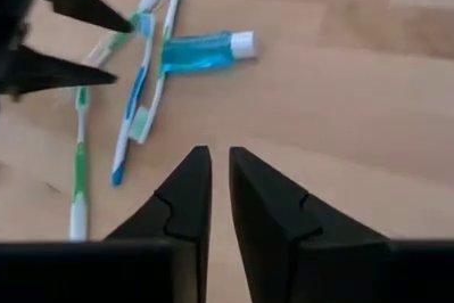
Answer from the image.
### What is the real-world size of the blue bottle at its longest, in mm? Return JSON.
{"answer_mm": 91}

### Please work out how wide the blue bottle is. Report lengths in mm. Return JSON.
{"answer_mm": 31}

### I want the one farther from the camera, the blue-and-white toothbrush at <146, 29> or the blue bottle. Return JSON.
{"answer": "blue-and-white toothbrush"}

